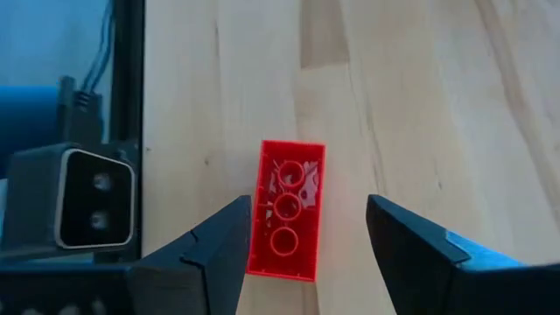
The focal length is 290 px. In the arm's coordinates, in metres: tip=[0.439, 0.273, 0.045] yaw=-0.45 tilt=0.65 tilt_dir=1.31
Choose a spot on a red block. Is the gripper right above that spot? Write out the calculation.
Red block: at (286, 208)
Going straight down, the gripper lands at: (316, 212)
Error right in the picture ≈ -0.014 m
Error up in the picture ≈ 0.002 m
Picture right, in the arm's axes = (cos(yaw), sin(yaw)) = (cos(-0.45), sin(-0.45)) = (0.900, -0.435)
Picture up, in the arm's axes = (-sin(yaw), cos(yaw)) = (0.435, 0.900)
Move = error right × picture right + error up × picture up = -0.014 × (0.900, -0.435) + 0.002 × (0.435, 0.900) = (-0.012, 0.008) m
New position = tip + move = (0.439, 0.273) + (-0.012, 0.008) = (0.427, 0.281) m
Length of the move = √((-0.012)² + 0.008²) = 0.014 m
Lined up (within 0.02 m)? 0.014 < 0.02, so yes
